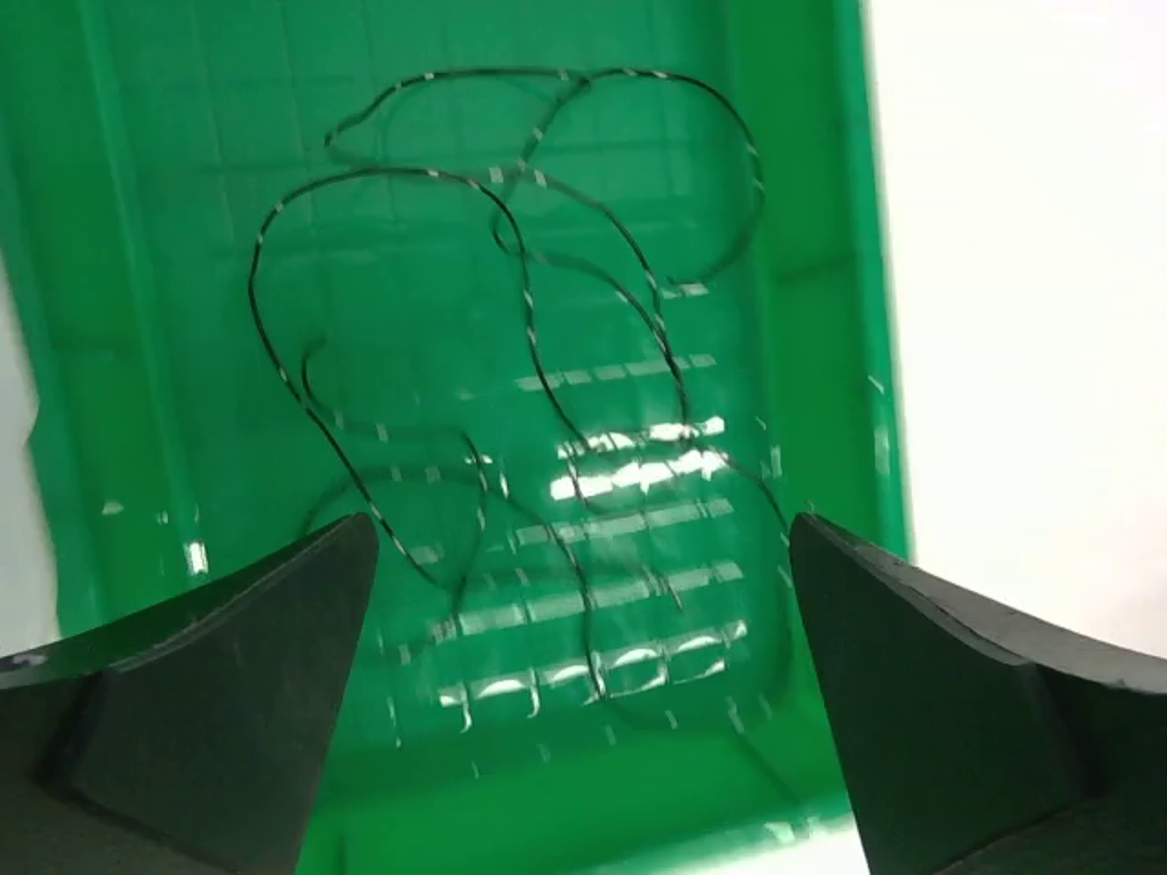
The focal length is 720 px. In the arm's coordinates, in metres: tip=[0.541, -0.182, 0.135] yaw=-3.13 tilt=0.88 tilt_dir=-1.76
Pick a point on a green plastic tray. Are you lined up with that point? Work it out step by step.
Green plastic tray: at (159, 123)
Where the gripper would land, going straight down: (484, 494)
Offset right in the image ≈ -0.103 m
Offset up in the image ≈ 0.120 m
Image right, in the arm's axes = (cos(yaw), sin(yaw)) = (cos(-3.13), sin(-3.13)) = (-1.000, -0.012)
Image up, in the arm's axes = (-sin(yaw), cos(yaw)) = (0.012, -1.000)
Move = offset right * image right + offset up * image up = -0.103 * (-1.000, -0.012) + 0.120 * (0.012, -1.000) = (0.104, -0.119) m
Target = tip + move = (0.541, -0.182) + (0.104, -0.119) = (0.645, -0.301) m
Length of the move = sqrt(0.104^2 + (-0.119)^2) = 0.158 m
Lined up (within 0.02 m)? 0.158 >= 0.02, so no
